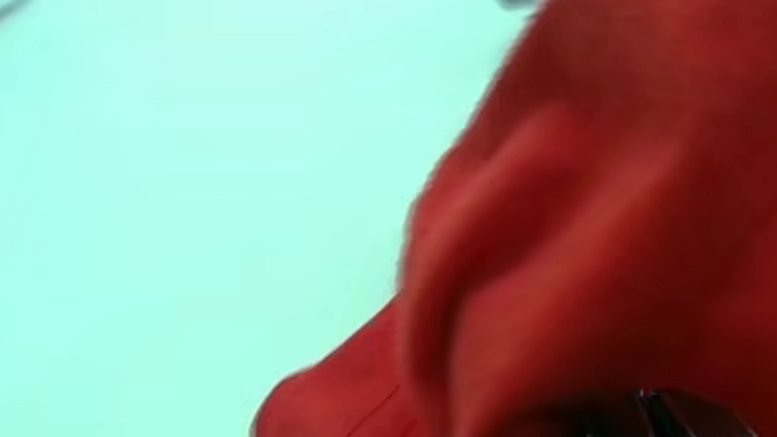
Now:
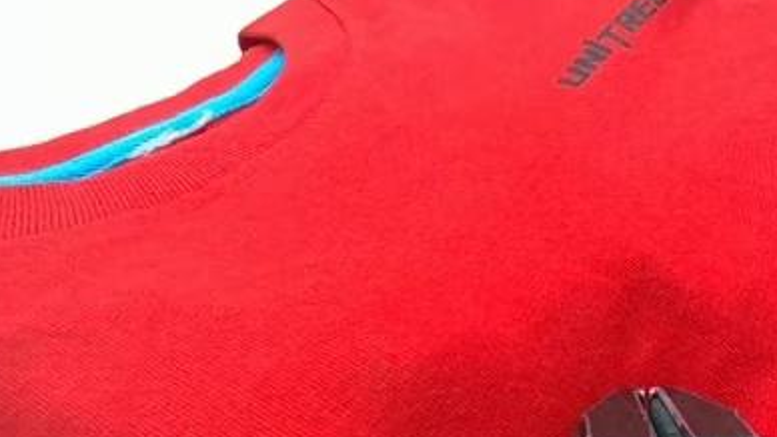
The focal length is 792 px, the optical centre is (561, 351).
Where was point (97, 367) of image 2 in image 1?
out of view
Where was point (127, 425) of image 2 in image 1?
out of view
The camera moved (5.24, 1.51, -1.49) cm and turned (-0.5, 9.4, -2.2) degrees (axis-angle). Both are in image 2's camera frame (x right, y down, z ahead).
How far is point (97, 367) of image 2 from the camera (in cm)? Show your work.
Same point in image 1: out of view, so can't triangulate
Depth ≈ 10.4 cm
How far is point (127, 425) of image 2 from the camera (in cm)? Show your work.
Same point in image 1: out of view, so can't triangulate
Depth ≈ 9.7 cm
